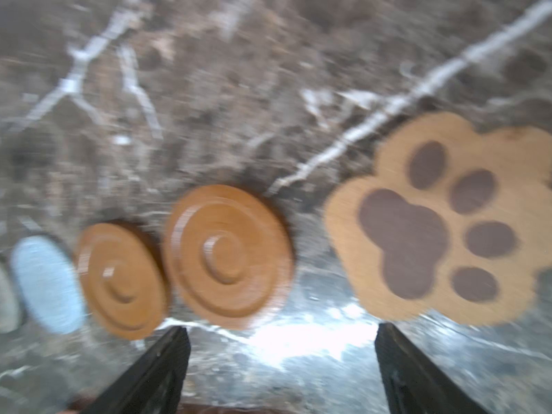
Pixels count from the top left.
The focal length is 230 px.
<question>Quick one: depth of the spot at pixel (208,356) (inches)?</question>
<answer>8.5</answer>
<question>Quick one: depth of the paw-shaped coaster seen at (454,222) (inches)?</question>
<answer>5.0</answer>
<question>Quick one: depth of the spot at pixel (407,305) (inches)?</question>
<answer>5.6</answer>
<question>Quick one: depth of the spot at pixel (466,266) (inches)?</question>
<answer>5.1</answer>
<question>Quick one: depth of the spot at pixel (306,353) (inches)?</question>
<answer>7.1</answer>
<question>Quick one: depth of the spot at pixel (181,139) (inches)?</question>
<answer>7.1</answer>
